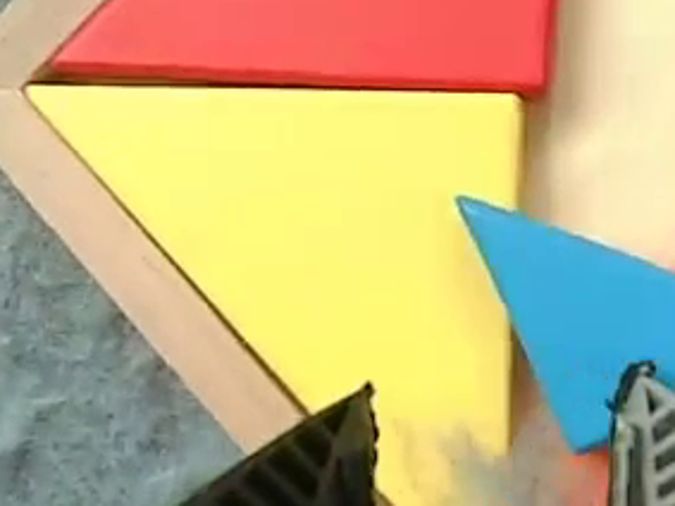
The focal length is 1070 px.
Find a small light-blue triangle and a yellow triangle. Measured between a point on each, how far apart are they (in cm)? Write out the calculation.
Small light-blue triangle: pixel (597, 311), depth ≈ 13.1 cm
Yellow triangle: pixel (301, 204), depth ≈ 14.1 cm
Gap in the image plane ≈ 4.0 cm
Depth gap = 14.1 - 13.1 = 1.0 cm
Distance = sqrt(gap in the image plane^2 + depth gap^2) = sqrt(4.0^2 + 1.0^2) = 4.1 cm
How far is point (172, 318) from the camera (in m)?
0.146
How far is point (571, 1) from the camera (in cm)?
14.0
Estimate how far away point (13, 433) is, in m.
0.161
